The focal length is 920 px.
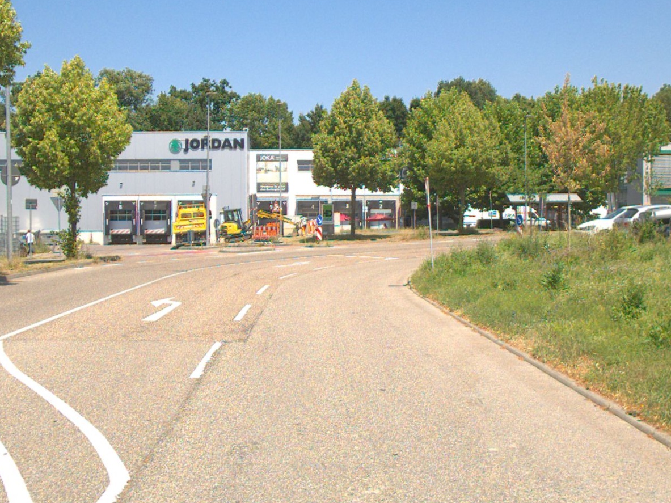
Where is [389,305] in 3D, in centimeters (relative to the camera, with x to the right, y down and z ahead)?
(109, 102, 1837)

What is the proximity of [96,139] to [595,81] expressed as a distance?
34.6 m

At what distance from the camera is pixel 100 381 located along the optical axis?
29.6 ft

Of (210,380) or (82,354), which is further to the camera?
(82,354)

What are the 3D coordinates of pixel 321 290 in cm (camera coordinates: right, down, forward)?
(-33, 90, 2206)

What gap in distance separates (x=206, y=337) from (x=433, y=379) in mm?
4343

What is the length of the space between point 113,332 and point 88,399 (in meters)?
5.15

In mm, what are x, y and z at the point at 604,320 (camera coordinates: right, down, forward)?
(3625, 890, 12421)

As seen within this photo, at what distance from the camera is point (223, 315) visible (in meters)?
15.9

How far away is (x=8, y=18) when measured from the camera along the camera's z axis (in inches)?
783

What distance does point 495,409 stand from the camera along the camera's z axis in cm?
786

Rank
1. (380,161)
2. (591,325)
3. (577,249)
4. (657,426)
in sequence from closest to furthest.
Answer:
(657,426) < (591,325) < (577,249) < (380,161)

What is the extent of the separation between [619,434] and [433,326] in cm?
736

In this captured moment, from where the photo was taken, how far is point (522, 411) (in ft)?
25.5

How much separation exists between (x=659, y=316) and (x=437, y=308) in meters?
6.03

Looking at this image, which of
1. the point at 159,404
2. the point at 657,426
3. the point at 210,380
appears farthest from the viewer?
the point at 210,380

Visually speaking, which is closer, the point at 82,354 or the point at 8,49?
the point at 82,354

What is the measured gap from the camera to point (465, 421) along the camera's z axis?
24.2 feet

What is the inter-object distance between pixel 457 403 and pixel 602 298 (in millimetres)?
7136

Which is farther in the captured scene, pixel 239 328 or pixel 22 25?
pixel 22 25

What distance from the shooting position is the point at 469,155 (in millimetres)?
61782

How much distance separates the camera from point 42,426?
6910 millimetres

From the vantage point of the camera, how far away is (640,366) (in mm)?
9198
